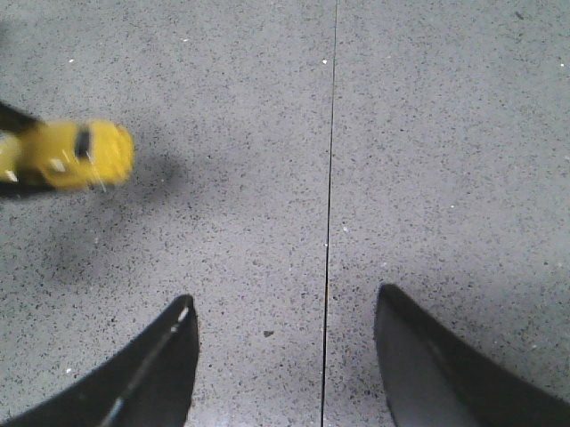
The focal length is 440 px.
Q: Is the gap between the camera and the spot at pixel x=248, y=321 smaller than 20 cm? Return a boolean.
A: false
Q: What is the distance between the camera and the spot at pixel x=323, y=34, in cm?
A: 43.7 cm
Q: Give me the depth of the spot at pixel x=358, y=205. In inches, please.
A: 14.0 in
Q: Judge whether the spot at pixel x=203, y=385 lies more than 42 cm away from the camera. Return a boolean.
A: false
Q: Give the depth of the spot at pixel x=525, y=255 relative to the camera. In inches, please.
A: 12.6 in
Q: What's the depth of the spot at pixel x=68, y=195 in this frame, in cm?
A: 40.1 cm
